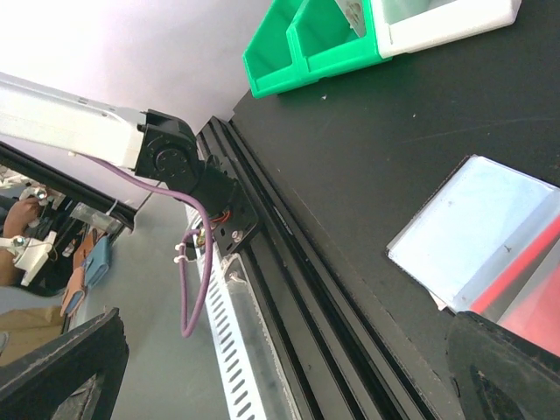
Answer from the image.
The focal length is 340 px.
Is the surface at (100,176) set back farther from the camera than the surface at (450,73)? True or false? True.
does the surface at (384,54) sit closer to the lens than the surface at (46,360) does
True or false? False.
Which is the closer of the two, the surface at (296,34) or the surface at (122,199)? The surface at (296,34).
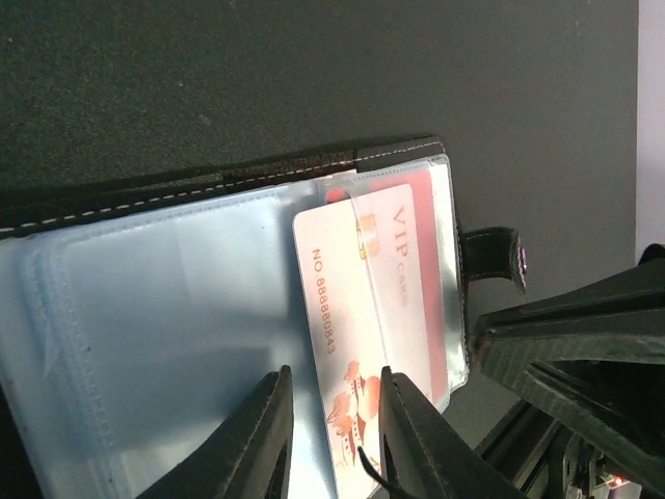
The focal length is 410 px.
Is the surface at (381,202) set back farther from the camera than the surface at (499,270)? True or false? False.
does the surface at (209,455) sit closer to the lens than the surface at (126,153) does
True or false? True.
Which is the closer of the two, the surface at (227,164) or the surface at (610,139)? The surface at (227,164).
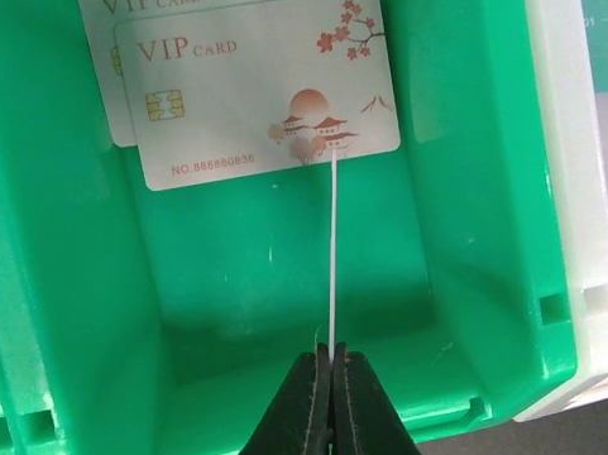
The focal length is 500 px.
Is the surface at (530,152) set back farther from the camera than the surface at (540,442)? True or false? False.
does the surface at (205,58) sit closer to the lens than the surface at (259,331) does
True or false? True.
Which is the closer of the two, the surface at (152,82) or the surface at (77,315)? The surface at (77,315).
